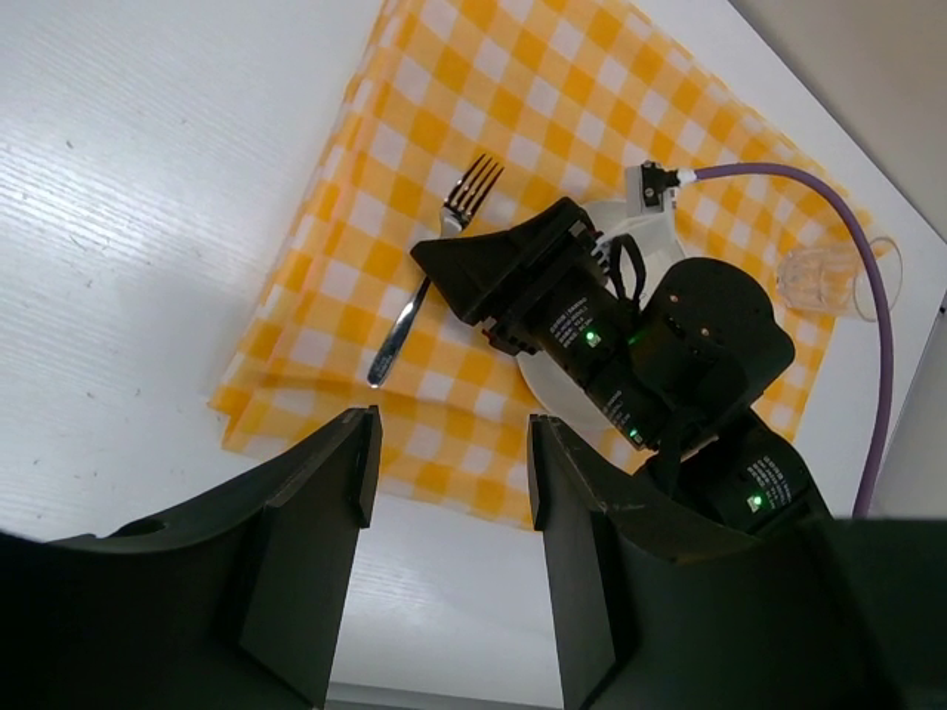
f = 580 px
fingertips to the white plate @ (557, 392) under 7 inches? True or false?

false

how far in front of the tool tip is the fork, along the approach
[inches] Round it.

12

